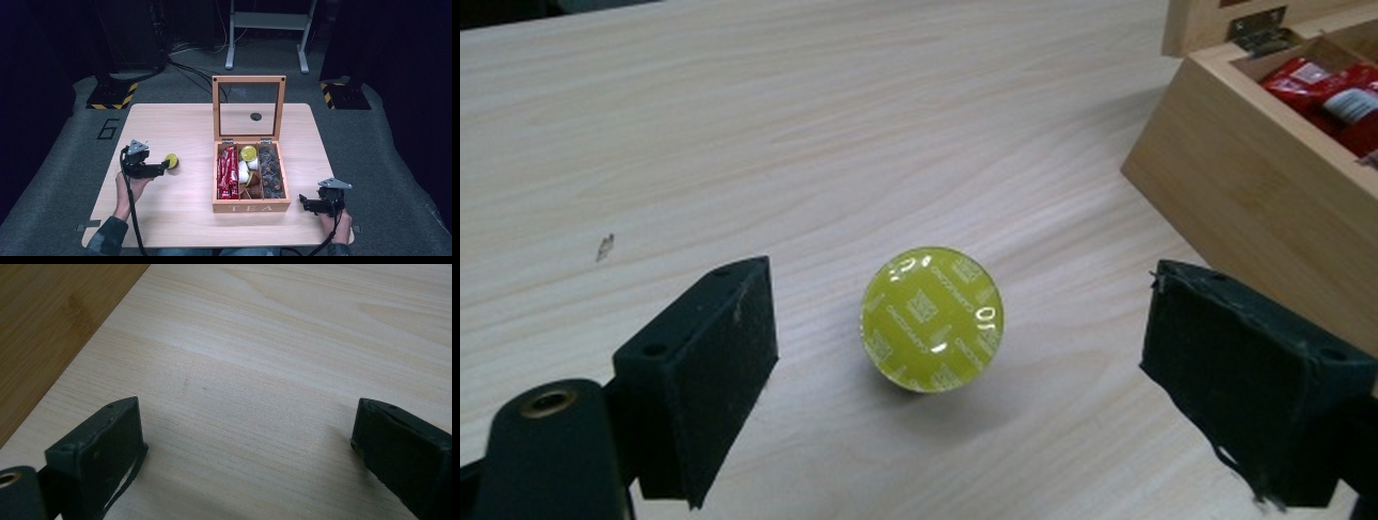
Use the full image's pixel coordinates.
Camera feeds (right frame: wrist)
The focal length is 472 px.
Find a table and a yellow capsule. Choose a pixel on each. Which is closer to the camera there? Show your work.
Table: pixel (788, 130), depth: about 27.5 cm
Yellow capsule: pixel (932, 319), depth: about 16.9 cm
Depths: 16.9 < 27.5
Closer to the camera: yellow capsule
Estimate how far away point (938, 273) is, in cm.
17.3
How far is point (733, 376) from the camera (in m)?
0.081
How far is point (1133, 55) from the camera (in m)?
0.343
